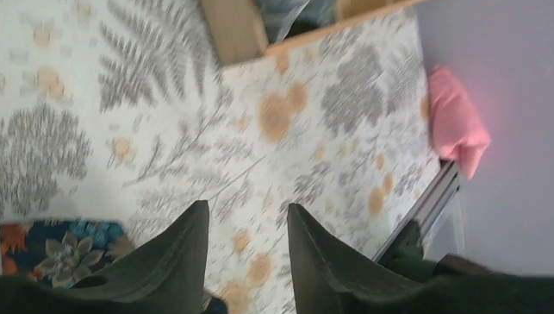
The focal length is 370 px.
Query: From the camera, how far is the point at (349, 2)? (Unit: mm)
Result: about 440 millimetres
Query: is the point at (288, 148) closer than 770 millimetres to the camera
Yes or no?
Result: yes
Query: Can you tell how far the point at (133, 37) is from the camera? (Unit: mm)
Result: about 248 millimetres
